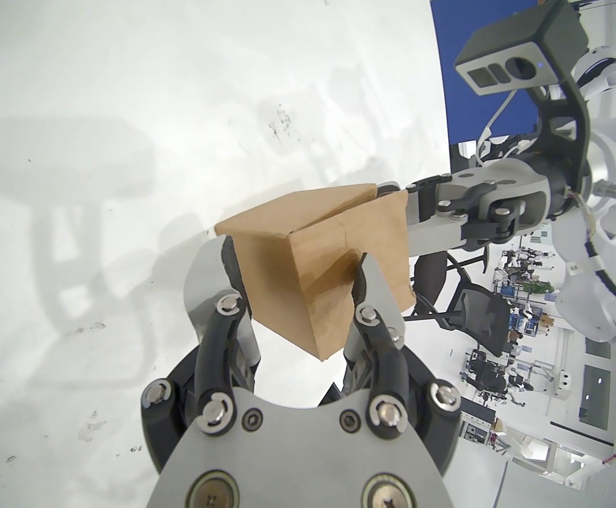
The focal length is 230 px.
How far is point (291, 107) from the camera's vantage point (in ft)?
0.624

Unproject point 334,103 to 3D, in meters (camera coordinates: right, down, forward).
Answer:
(0.035, -0.156, 0.225)

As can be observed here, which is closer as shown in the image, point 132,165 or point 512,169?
point 132,165

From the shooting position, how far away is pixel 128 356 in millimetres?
134

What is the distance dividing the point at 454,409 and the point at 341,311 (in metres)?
0.070

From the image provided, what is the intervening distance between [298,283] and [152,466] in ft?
0.579

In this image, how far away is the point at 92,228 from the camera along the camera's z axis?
11.4cm

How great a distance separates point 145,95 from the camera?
121 mm

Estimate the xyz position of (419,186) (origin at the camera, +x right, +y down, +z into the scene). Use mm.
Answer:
(103, -63, 194)

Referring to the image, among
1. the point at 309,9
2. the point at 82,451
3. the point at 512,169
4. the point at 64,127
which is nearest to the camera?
the point at 64,127

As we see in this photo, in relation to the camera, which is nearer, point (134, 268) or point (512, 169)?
point (134, 268)

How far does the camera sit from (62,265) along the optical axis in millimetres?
108

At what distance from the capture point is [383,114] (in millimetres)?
287

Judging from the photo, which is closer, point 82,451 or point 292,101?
point 82,451

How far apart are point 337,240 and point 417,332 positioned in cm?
319.8

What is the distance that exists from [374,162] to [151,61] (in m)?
0.243

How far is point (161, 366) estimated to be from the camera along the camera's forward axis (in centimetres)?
14.8

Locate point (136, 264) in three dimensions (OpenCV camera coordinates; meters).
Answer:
(-0.095, 0.003, 0.131)

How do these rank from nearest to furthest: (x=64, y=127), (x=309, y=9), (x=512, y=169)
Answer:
(x=64, y=127), (x=512, y=169), (x=309, y=9)

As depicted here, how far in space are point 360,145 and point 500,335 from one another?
157.1 cm

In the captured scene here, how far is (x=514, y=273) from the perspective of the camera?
5934 millimetres

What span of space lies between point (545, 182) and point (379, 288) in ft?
0.497

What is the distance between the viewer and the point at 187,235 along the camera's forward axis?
0.487ft
